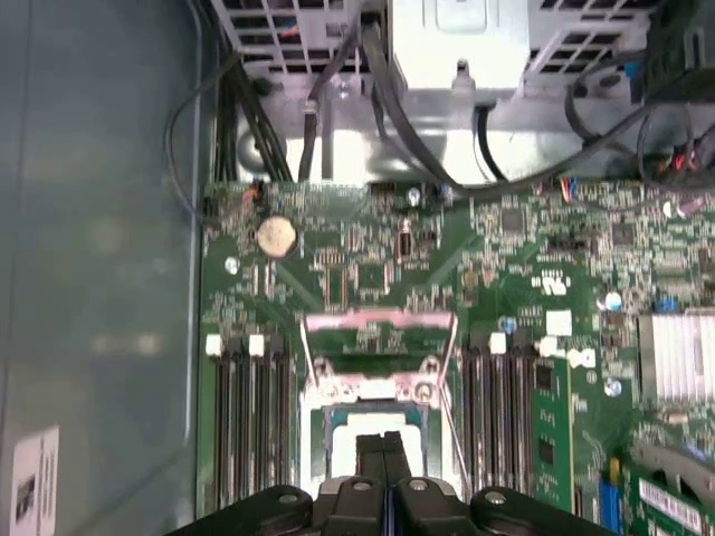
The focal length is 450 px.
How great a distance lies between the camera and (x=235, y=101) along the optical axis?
9.94 inches

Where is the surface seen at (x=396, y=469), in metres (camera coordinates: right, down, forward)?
(0.012, 0.056, 0.126)

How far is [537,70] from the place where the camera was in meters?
0.241

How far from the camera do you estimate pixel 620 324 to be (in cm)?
22.5

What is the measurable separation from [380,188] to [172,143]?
10.2 cm

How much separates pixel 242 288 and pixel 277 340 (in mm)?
38

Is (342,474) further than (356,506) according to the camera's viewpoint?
Yes

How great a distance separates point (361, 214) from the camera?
0.233 metres

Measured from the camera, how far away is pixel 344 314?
227 millimetres

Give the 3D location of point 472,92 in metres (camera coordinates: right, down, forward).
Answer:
(0.041, -0.064, 0.157)

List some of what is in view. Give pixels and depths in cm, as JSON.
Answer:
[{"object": "cpu cover", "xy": [380, 318], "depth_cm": 22.7}, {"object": "dark green circuit board", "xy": [369, 247], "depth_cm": 23.1}]

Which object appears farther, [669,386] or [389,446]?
[669,386]

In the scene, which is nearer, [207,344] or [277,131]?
[207,344]

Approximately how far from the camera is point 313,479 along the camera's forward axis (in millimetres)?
219

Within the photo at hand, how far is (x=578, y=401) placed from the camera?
224 millimetres

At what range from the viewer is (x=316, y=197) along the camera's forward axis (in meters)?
0.234

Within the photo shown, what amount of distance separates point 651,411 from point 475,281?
110 millimetres

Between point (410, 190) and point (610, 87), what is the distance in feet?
0.447
